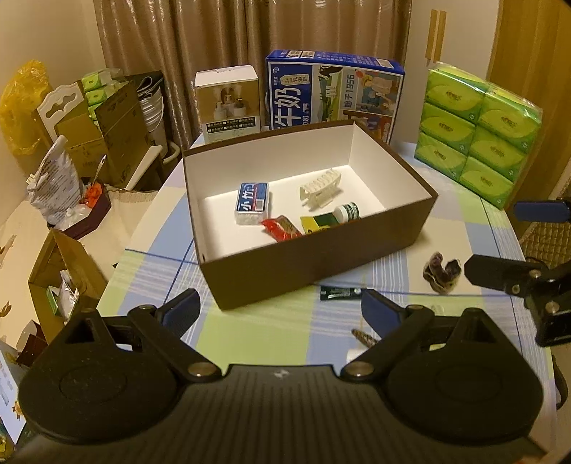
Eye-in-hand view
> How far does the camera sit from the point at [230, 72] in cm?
In this image, the depth of the point at [230, 72] is roughly 51.3 centimetres.
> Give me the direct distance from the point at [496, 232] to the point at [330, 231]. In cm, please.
The distance separating the point at [496, 232] and the point at [330, 231] is roughly 42.1 centimetres.
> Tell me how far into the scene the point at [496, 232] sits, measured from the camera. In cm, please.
The distance between the camera and the point at [496, 232] comes out to 44.5 centimetres.
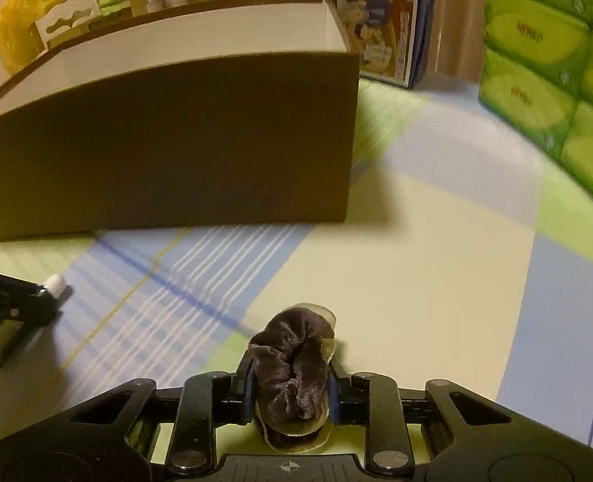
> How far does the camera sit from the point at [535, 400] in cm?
In this image, the depth of the point at [535, 400] is roughly 14.1 centimetres.
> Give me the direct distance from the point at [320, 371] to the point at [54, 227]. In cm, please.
The distance separating the point at [320, 371] and the point at [54, 227] is roughly 24.6 centimetres.
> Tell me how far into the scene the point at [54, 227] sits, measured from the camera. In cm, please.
The distance between the camera and the point at [54, 227] comes out to 23.1 centimetres.
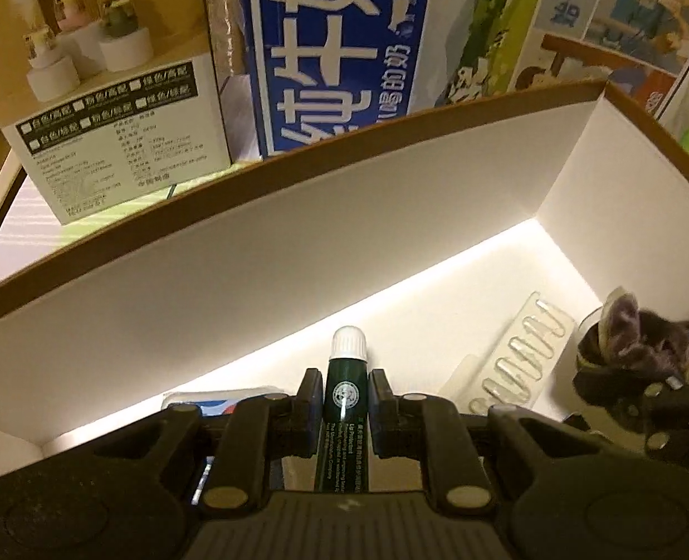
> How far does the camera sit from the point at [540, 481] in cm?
In this image, the depth of the point at [540, 481] is roughly 6.0 centimetres.
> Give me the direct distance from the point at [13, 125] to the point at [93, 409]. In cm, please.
The distance separating the point at [13, 125] and the point at [93, 409] is roughly 16.1 centimetres.
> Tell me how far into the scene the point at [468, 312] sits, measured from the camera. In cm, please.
The distance between the camera and the point at [468, 312] comes out to 22.4 centimetres.
